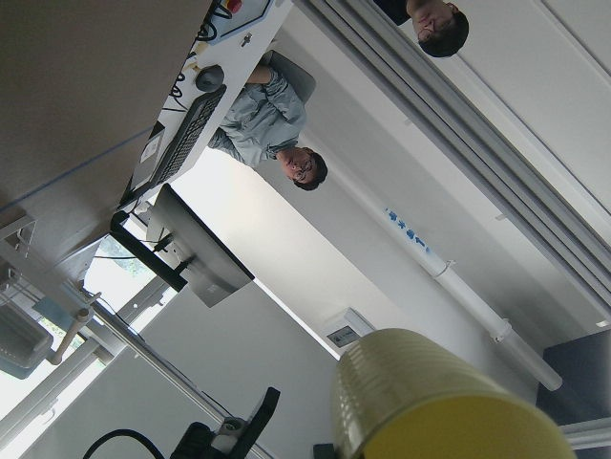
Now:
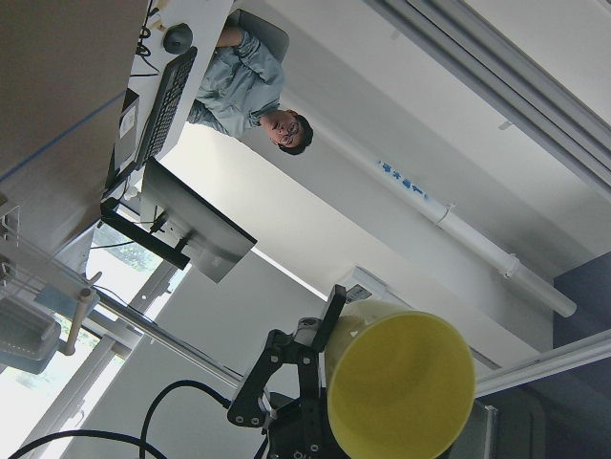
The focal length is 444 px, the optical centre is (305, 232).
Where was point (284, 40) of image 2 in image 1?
[310, 84]
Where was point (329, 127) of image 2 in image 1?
[343, 169]
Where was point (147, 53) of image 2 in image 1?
[179, 94]
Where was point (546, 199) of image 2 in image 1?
[545, 270]
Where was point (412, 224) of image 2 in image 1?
[410, 275]
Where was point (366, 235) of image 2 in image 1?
[363, 279]
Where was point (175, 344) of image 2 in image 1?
[158, 363]
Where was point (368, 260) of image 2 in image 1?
[361, 304]
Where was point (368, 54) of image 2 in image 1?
[389, 106]
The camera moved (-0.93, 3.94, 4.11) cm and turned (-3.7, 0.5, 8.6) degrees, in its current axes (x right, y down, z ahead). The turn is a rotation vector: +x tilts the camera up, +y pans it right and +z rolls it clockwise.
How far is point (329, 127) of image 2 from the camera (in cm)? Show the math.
Match in image 1: (343, 169)
Lens distortion: small
Corrected for the turn = (343, 169) rotated by (3.7, -0.5, -8.6) degrees = (327, 135)
Parallax in y = 135 - 127 = 8 px, too small to triangulate
Depth ≈ 254.6 cm
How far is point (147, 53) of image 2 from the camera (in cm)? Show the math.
Match in image 1: (179, 94)
Lens distortion: small
Corrected for the turn = (179, 94) rotated by (3.7, -0.5, -8.6) degrees = (150, 83)
Parallax in y = 83 - 53 = 30 px
Pixels from centre = 83 - 232 = -149 px
Depth = (focal length * move down - pixels from centre * move ahead) / parallax = (444 * 3.94 - (-149) * 4.11) / 30 = (1749.36 - (-612.39)) / 30 = 2361.75 / 30 = 78.7 cm
